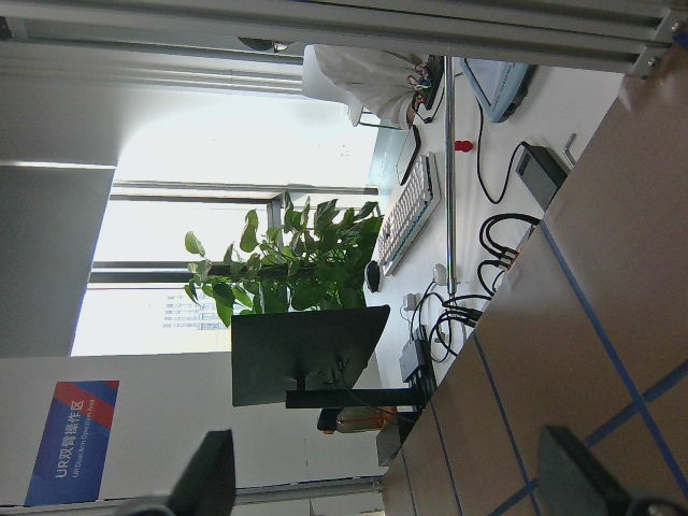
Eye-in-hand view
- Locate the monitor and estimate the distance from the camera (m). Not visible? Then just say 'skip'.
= (307, 355), 1.095 m
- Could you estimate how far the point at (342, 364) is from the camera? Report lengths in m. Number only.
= 1.163
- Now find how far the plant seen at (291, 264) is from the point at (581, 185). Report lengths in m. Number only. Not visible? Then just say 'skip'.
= 2.574
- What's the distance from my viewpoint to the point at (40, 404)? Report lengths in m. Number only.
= 2.375
